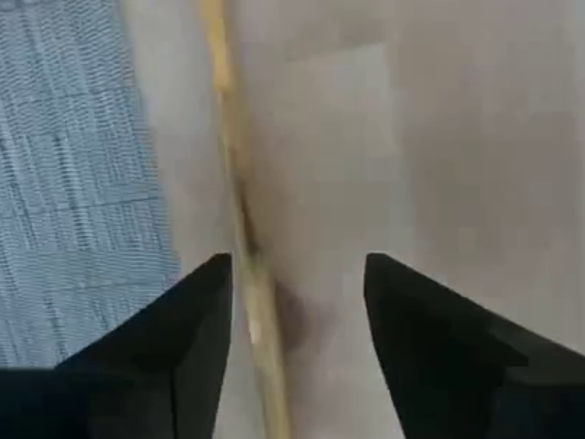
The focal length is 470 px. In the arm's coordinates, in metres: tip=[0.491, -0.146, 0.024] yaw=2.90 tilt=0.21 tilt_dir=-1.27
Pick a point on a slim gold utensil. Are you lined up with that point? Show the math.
Slim gold utensil: at (229, 187)
Spot straight below the gripper: (297, 244)
Gap right in the image ≈ -0.019 m
Gap up in the image ≈ 0.016 m
Image right, in the arm's axes = (cos(yaw), sin(yaw)) = (cos(2.90), sin(2.90)) = (-0.971, 0.239)
Image up, in the arm's axes = (-sin(yaw), cos(yaw)) = (-0.239, -0.971)
Move = gap right × image right + gap up × image up = -0.019 × (-0.971, 0.239) + 0.016 × (-0.239, -0.971) = (0.015, -0.020) m
New position = tip + move = (0.491, -0.146) + (0.015, -0.020) = (0.506, -0.166) m
Distance to move = √(0.015² + (-0.020)²) = 0.025 m
Lined up (within 0.02 m)? 0.025 ≥ 0.02, so no
